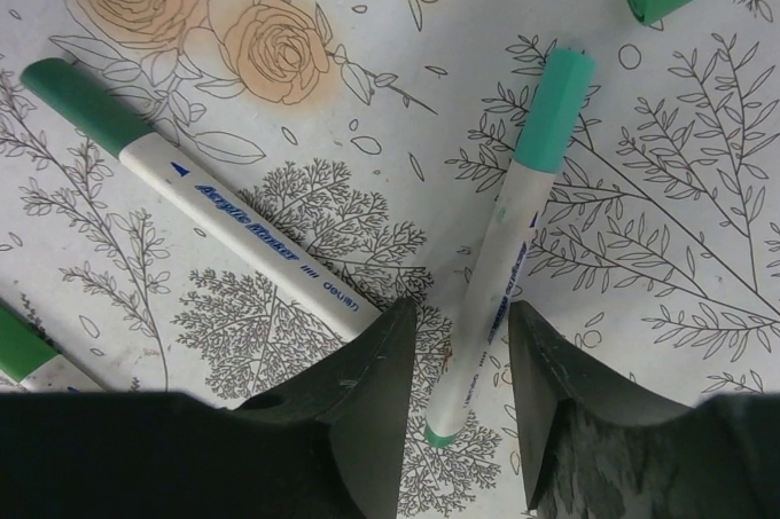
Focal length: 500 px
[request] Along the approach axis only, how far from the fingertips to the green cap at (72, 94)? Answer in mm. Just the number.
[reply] 34
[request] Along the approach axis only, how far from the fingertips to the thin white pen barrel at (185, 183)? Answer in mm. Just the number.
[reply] 18
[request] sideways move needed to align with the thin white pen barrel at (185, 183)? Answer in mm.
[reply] left 76
